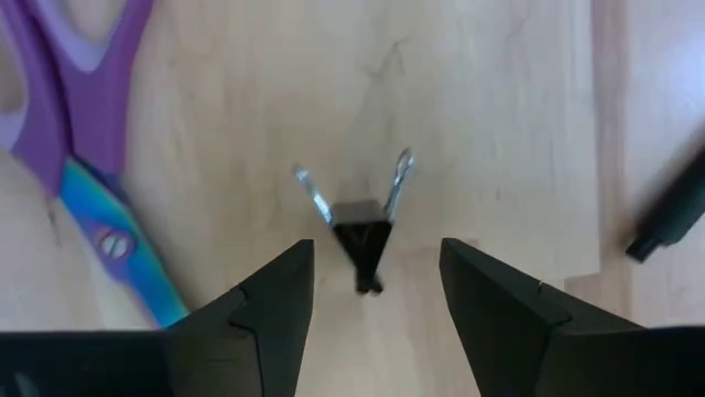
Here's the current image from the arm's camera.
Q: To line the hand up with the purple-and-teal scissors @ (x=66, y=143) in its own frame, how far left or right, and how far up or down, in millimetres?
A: 94 millimetres to the left, 34 millimetres up
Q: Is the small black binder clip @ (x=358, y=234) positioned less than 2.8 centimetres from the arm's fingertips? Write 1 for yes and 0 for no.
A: 1
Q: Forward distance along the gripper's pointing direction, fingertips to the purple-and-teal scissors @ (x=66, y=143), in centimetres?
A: 0.7 centimetres
